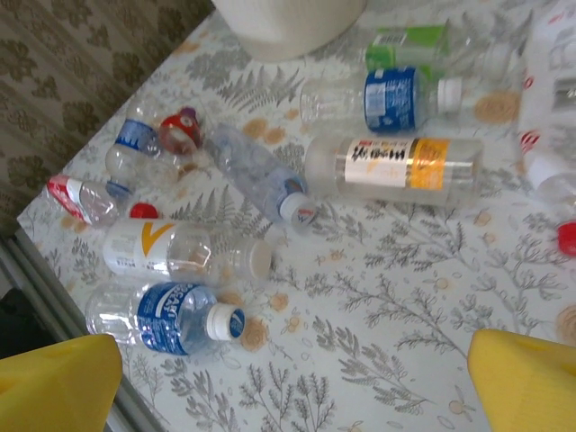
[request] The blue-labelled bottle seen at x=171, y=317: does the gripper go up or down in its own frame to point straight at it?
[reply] Shift down.
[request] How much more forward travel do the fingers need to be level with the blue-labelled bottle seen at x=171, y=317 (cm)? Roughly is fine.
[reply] About 16 cm.
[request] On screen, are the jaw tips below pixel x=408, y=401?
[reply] No.
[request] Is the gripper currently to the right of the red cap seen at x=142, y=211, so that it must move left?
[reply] Yes.
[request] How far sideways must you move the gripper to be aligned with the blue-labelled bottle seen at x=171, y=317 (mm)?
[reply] Best guess: 101 mm to the left.
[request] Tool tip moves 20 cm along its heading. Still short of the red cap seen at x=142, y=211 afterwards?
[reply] Yes.
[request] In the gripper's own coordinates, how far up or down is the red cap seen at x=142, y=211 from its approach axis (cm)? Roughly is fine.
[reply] It's 11 cm down in the gripper's frame.
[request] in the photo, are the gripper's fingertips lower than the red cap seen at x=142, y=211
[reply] Yes.
